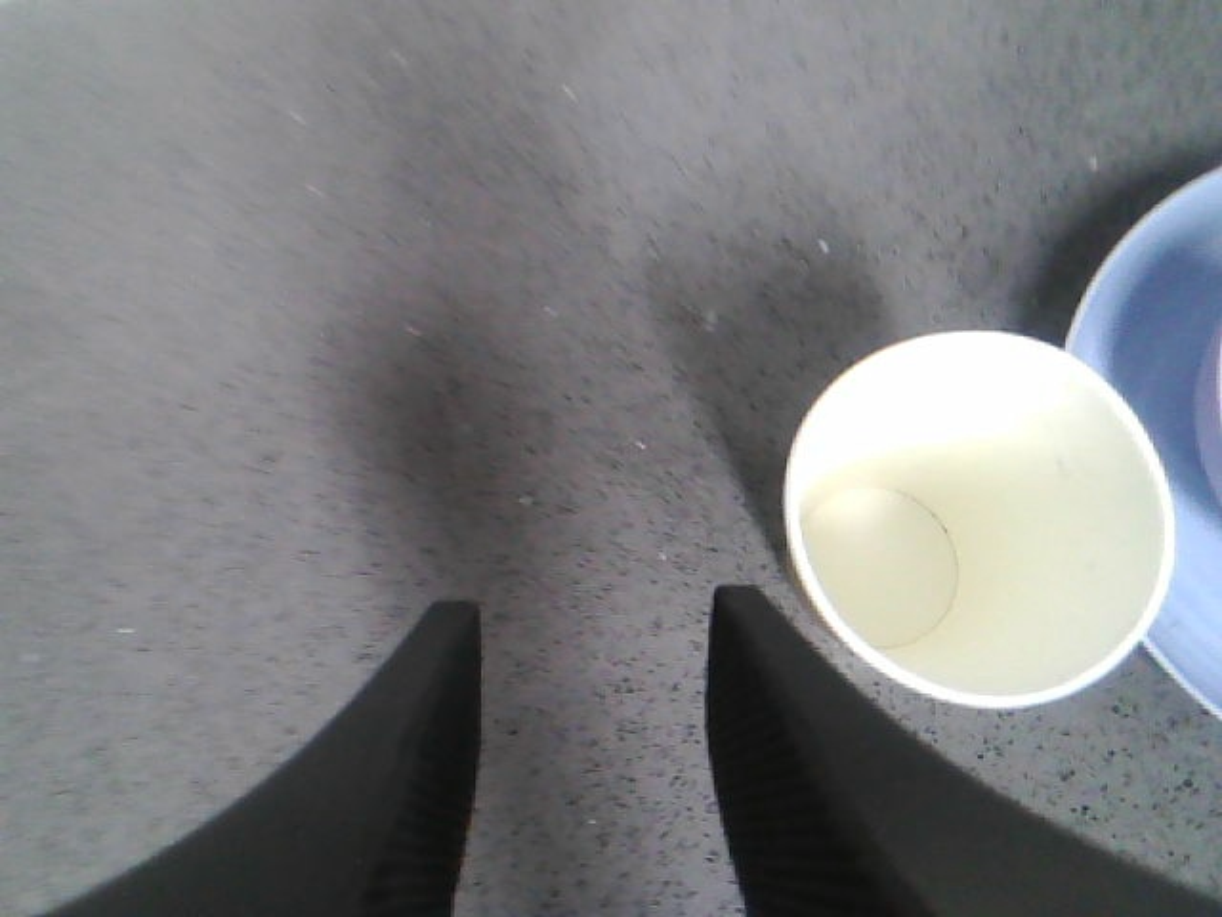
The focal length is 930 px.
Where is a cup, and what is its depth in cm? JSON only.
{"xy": [982, 524], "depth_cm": 28.8}
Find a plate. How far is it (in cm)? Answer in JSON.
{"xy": [1148, 316], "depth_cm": 32.2}
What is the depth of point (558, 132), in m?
0.40
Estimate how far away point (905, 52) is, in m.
0.39
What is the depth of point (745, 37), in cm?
39.8
